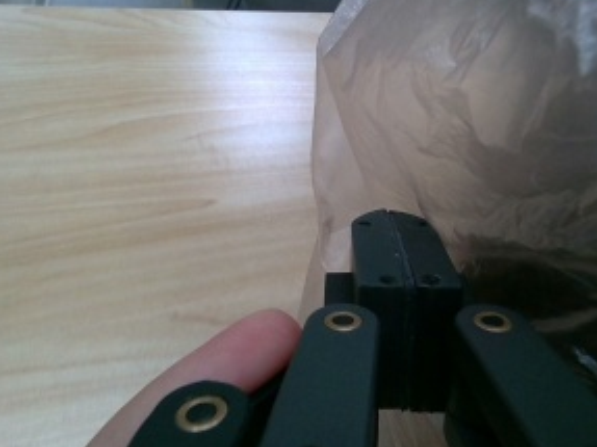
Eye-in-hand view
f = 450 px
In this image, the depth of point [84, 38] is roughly 29.8 centimetres.
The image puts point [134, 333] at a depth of 17.7 centimetres.
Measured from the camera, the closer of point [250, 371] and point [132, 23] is point [250, 371].
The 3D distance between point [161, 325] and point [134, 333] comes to 1.0 centimetres.
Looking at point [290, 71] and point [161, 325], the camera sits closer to point [161, 325].
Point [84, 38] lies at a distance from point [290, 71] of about 13.0 centimetres.
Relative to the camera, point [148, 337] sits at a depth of 17.7 centimetres.
